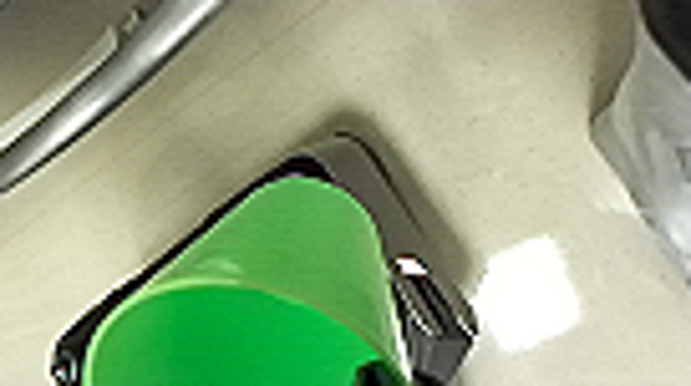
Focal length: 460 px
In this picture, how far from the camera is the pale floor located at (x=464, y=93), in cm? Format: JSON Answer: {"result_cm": 76.7}
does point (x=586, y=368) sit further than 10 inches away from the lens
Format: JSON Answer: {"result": true}
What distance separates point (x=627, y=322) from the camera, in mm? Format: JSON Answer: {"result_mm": 712}
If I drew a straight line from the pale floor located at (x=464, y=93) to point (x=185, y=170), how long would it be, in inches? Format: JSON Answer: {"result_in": 23.3}
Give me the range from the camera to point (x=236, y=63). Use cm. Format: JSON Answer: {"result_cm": 91.1}
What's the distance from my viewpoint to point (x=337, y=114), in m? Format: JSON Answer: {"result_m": 0.845}
